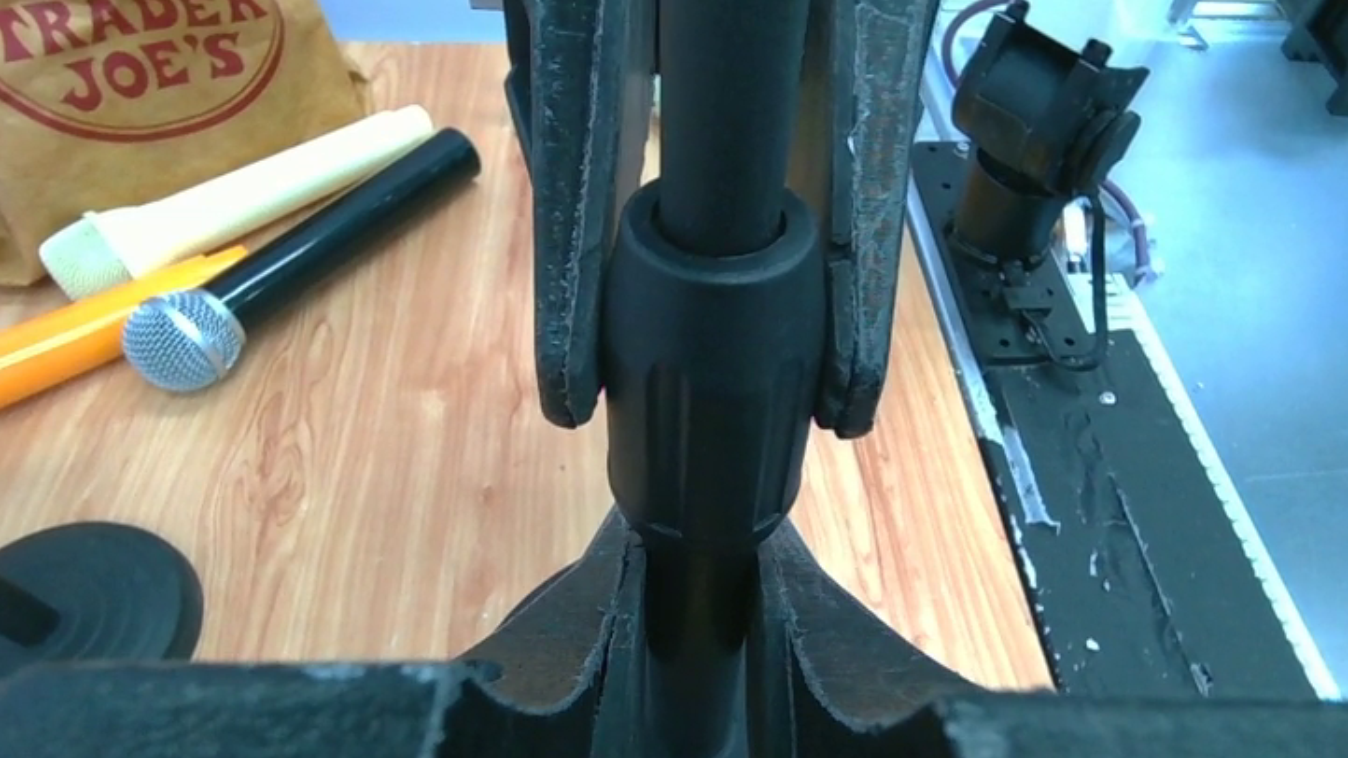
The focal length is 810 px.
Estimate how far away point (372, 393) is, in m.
0.43
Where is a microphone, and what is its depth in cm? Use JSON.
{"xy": [185, 331], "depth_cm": 39.5}
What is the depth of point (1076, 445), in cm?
44.0
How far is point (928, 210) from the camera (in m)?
0.54
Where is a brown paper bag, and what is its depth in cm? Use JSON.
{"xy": [109, 79], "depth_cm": 41.8}
